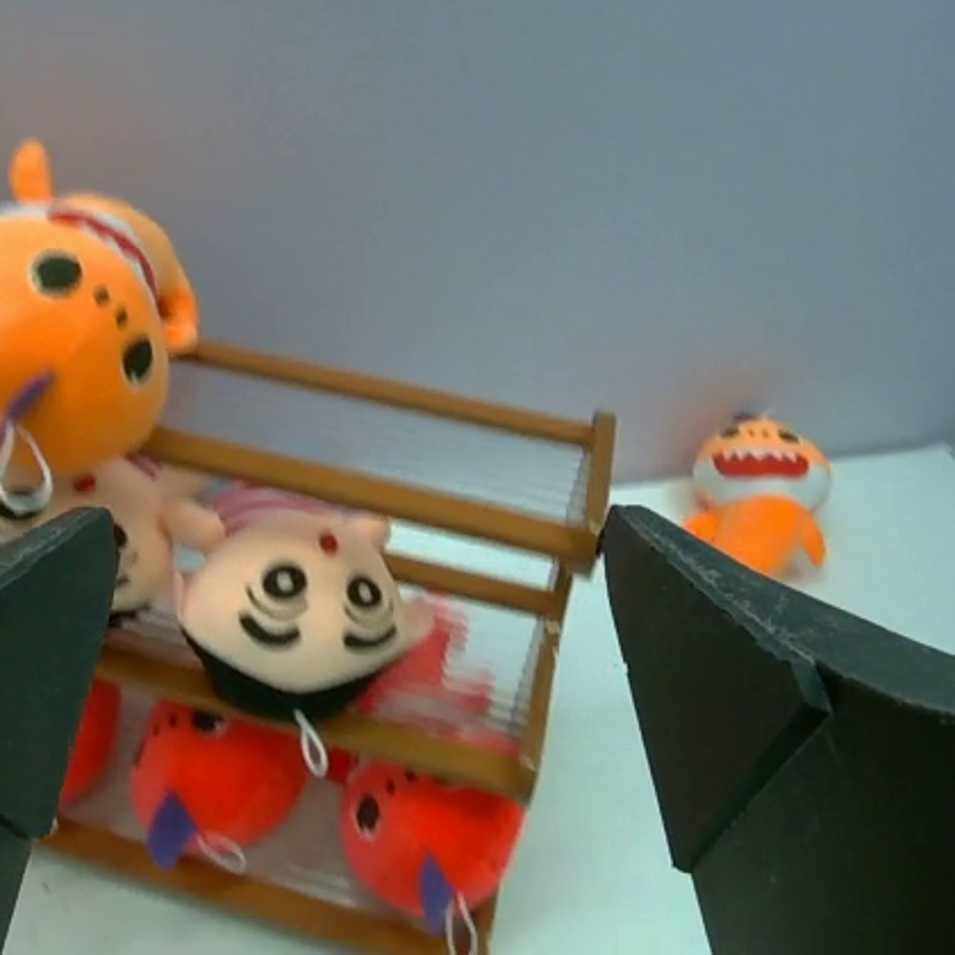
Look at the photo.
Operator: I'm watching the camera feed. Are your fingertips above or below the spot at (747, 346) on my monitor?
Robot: In the frame, the fingertips are below the spot at (747, 346).
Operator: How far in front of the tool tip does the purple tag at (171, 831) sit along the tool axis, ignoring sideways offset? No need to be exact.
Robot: The purple tag at (171, 831) is 0.05 m ahead.
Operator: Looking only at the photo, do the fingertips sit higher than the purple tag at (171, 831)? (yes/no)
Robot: Yes.
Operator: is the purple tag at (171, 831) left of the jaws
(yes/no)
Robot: Yes.
